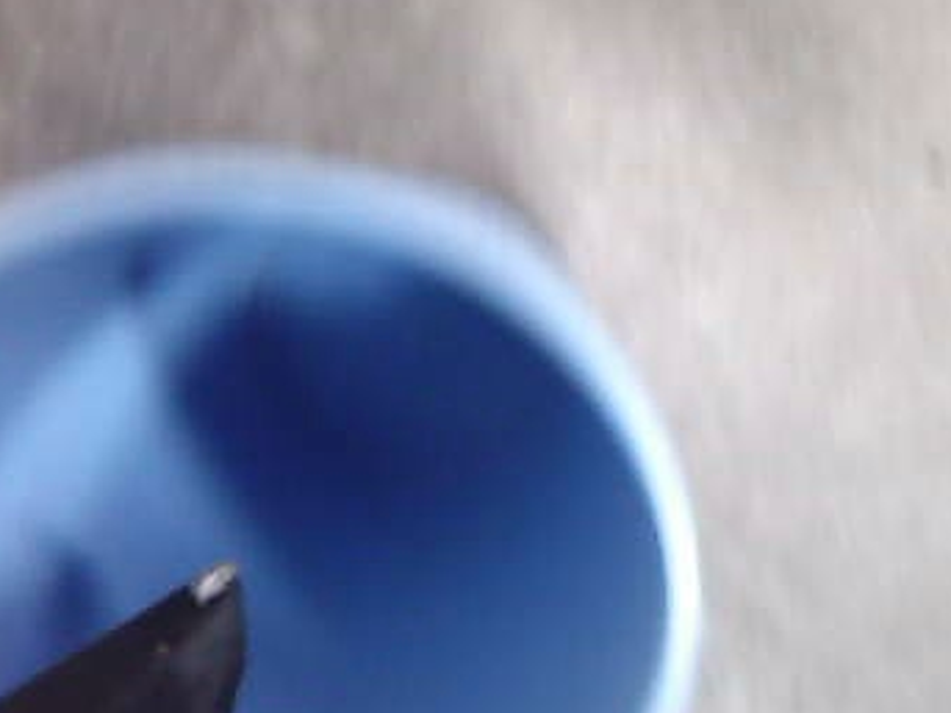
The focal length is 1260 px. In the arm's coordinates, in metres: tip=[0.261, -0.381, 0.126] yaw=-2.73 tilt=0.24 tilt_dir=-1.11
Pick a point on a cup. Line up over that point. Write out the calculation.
Cup: pixel (395, 467)
Going straight down, the gripper lands at: (647, 398)
Error right in the picture ≈ -0.045 m
Error up in the picture ≈ -0.012 m
Picture right, in the arm's axes = (cos(yaw), sin(yaw)) = (cos(-2.73), sin(-2.73)) = (-0.916, -0.400)
Picture up, in the arm's axes = (-sin(yaw), cos(yaw)) = (0.400, -0.916)
Move = error right × picture right + error up × picture up = -0.045 × (-0.916, -0.400) + (-0.012) × (0.400, -0.916) = (0.036, 0.029) m
New position = tip + move = (0.261, -0.381) + (0.036, 0.029) = (0.297, -0.352) m
Length of the move = √(0.036² + 0.029²) = 0.046 m
Lined up to begin with (within 0.02 m)? 0.046 ≥ 0.02, so no
